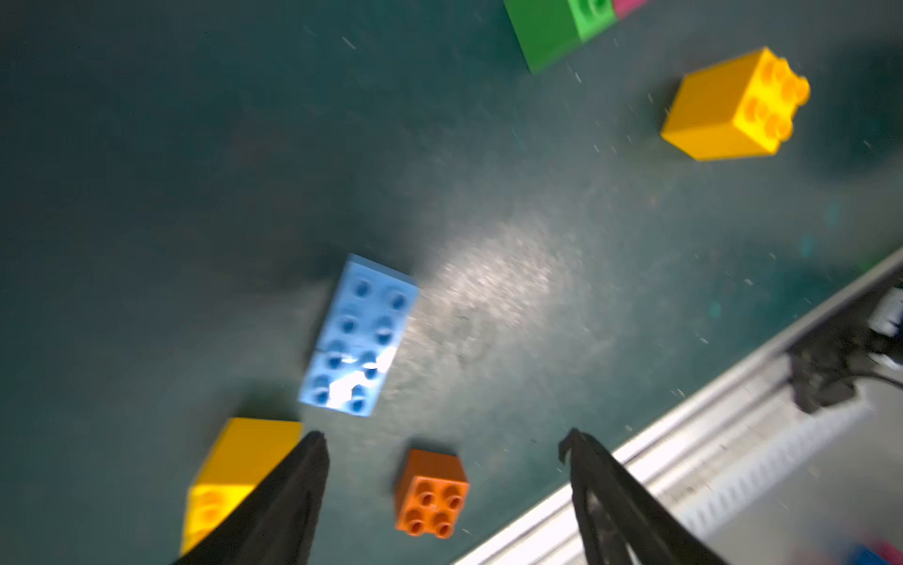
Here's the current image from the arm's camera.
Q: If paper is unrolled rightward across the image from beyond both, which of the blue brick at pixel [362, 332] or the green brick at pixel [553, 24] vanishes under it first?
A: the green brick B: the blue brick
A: B
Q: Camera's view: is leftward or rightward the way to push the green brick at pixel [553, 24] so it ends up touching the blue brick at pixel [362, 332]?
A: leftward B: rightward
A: A
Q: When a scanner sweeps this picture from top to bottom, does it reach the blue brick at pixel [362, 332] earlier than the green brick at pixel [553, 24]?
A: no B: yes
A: A
